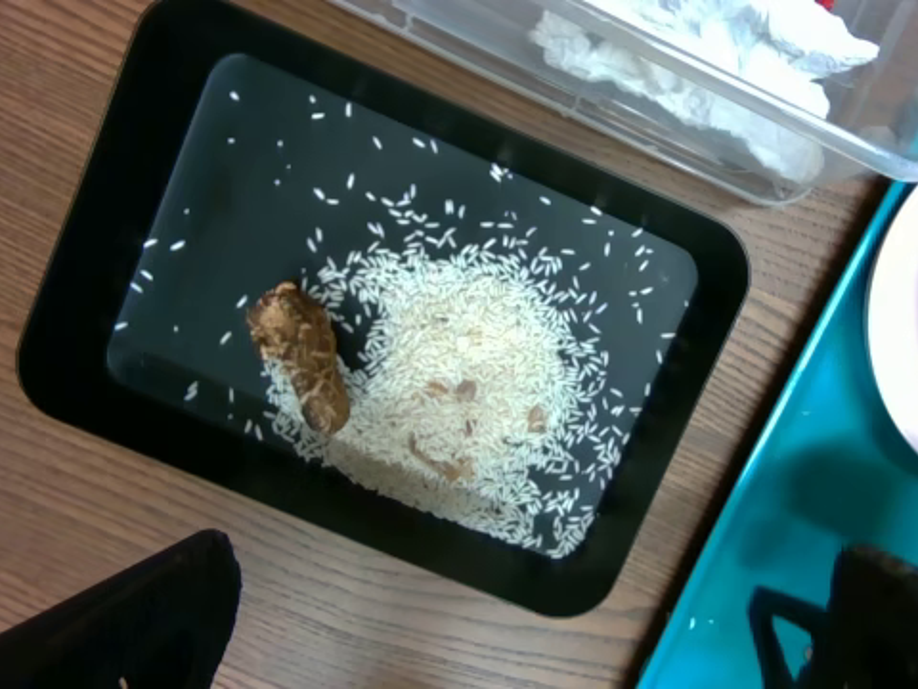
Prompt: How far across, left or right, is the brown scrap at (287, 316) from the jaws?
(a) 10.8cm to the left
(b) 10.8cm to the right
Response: a

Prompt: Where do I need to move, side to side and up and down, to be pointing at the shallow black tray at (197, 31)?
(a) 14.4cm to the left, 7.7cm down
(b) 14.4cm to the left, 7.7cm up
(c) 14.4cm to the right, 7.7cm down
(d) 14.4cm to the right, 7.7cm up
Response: b

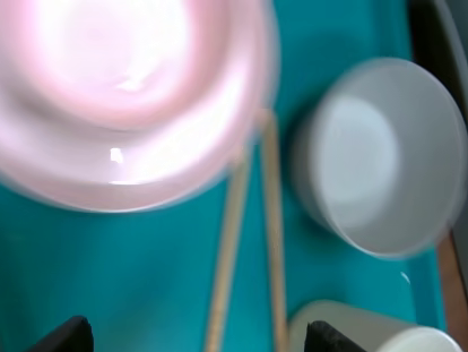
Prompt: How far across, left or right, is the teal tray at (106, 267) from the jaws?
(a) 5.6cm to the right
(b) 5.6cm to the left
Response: b

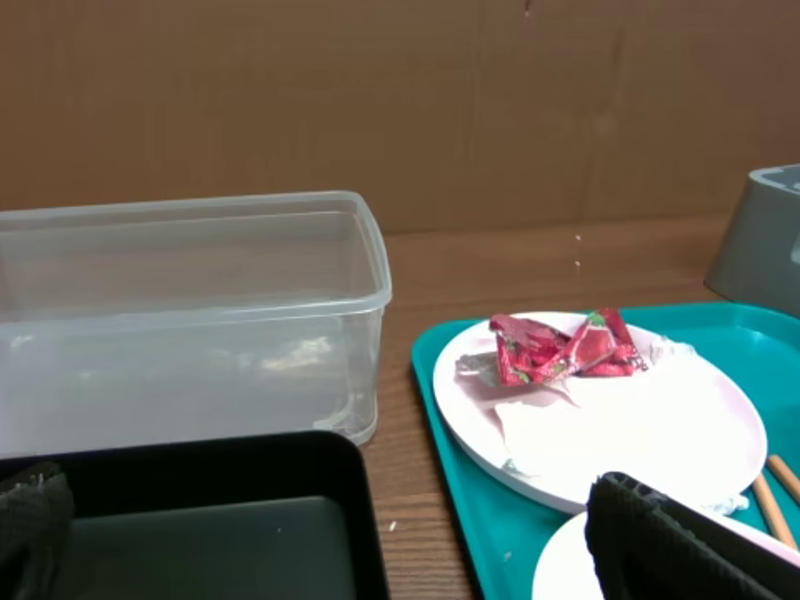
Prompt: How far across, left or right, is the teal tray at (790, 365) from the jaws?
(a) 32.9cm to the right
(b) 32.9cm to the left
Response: a

